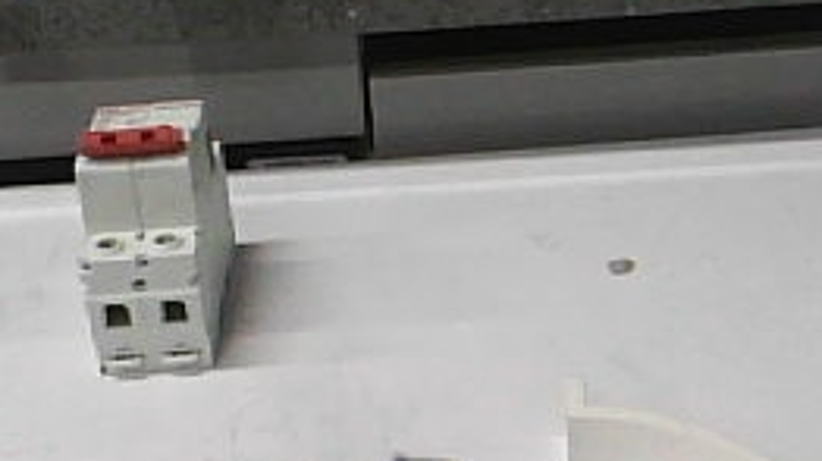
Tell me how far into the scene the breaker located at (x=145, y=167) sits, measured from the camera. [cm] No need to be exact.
46
